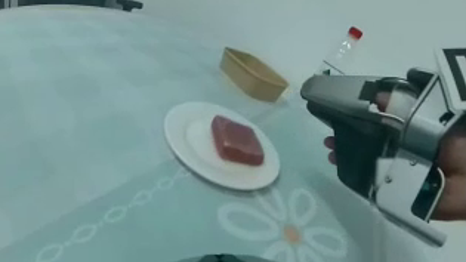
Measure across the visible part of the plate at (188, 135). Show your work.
Actual size ≈ 15.1 cm
Opposite edges: (166, 118), (277, 174)
Apparent size = sqrt((277 - 166)^2 + (174 - 118)^2) = 124 px
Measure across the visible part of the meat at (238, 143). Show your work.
Actual size ≈ 6.6 cm
Opposite edges: (212, 133), (264, 154)
Apparent size = sqrt((264 - 212)^2 + (154 - 133)^2) = 56 px
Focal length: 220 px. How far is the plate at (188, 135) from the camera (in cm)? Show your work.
Distance = focal length * actual size / apparent size = 220 * 15.1 / 124 = 26.8 cm
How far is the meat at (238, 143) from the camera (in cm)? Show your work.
Distance = focal length * actual size / apparent size = 220 * 6.6 / 56 = 25.9 cm
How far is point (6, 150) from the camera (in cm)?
15.5
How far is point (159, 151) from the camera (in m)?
0.230
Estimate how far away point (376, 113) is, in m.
0.155
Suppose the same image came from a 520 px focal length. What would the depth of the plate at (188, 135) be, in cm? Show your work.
Distance = focal length * actual size / apparent size = 520 * 15.1 / 124 = 63.3 cm
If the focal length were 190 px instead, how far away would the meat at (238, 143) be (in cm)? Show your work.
Distance = focal length * actual size / apparent size = 190 * 6.6 / 56 = 22.4 cm
